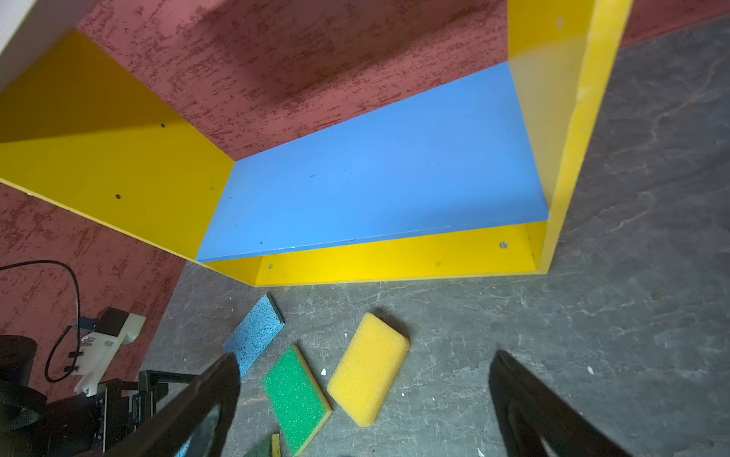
Distance from the fingertips to the shelved blue sponge near (x=262, y=324): 0.429 metres.
To bring the tool in line with the bright green sponge near (x=302, y=410), nudge it left.
To be in line with the thick yellow sponge near (x=368, y=367), the fingertips should slide 0.009 metres to the right.
Pointing the TCP at the bright green sponge near (x=302, y=410) means moving it in the image down.
